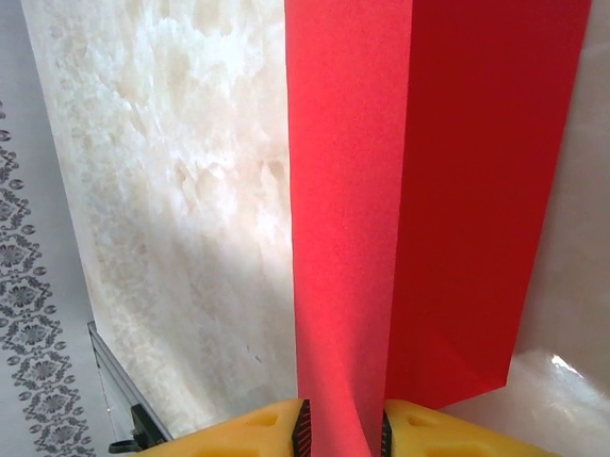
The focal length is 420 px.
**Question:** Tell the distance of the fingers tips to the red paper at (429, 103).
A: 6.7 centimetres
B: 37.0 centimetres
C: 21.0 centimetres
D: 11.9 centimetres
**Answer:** A

